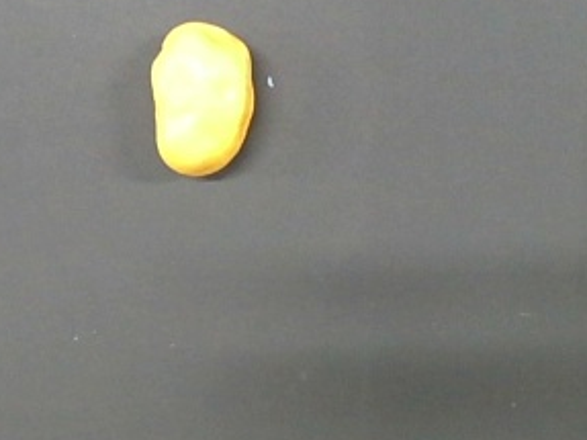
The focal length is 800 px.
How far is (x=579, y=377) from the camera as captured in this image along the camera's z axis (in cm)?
56.3

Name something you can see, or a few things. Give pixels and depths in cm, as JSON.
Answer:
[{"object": "potato", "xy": [205, 99], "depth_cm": 46.6}]

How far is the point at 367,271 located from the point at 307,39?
0.520 feet

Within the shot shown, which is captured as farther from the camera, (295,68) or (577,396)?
(577,396)

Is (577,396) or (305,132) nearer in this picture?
(305,132)

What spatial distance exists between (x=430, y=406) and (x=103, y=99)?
306 millimetres

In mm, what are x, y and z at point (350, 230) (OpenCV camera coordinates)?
(37, 7, 536)

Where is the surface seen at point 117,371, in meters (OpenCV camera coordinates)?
(-0.123, 0.105, 0.545)

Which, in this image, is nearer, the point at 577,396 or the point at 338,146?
the point at 338,146

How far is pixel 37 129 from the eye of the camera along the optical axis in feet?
1.68

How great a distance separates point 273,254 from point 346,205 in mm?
59

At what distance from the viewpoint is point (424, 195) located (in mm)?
534

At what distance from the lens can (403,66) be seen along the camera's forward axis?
0.52 m

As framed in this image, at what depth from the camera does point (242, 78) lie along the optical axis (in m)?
0.47

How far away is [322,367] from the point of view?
552mm

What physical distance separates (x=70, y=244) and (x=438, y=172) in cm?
25.1

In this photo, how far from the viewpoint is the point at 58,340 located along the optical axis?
539mm

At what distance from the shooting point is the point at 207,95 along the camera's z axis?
1.528 ft
